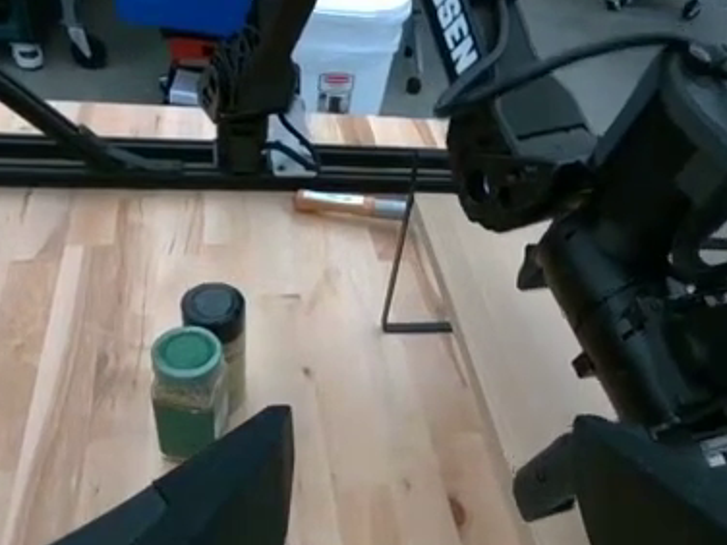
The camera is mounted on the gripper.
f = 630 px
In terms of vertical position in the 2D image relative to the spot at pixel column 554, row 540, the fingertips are further up.
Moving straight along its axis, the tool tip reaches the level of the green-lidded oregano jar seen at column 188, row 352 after 0.28 m.
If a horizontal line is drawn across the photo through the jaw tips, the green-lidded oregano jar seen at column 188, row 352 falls above it.
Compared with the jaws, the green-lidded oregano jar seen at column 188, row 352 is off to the left.
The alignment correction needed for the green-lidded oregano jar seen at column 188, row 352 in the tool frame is 0.13 m to the left and 0.10 m down.
